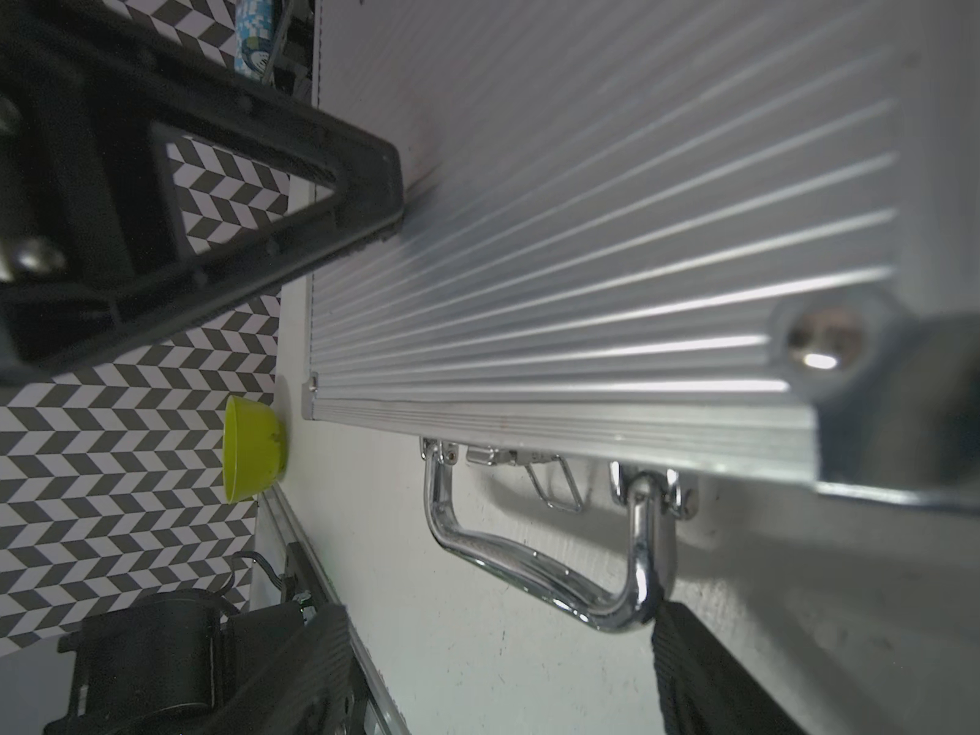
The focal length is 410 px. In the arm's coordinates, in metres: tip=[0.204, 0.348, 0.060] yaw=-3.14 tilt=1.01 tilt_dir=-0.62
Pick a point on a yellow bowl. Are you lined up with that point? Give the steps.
Yellow bowl: pixel (251, 444)
Spot straight below the gripper: (612, 564)
Offset right in the picture ≈ -0.399 m
Offset up in the picture ≈ 0.001 m
Picture right, in the arm's axes = (cos(yaw), sin(yaw)) = (cos(-3.14), sin(-3.14)) = (-1.000, -0.002)
Picture up, in the arm's axes = (-sin(yaw), cos(yaw)) = (0.002, -1.000)
Move = offset right × picture right + offset up × picture up = -0.399 × (-1.000, -0.002) + 0.001 × (0.002, -1.000) = (0.399, 0.000) m
Target = tip + move = (0.204, 0.348) + (0.399, 0.000) = (0.603, 0.348) m
Distance to move = √(0.399² + 0.000²) = 0.399 m
Lined up (within 0.02 m)? 0.399 ≥ 0.02, so no
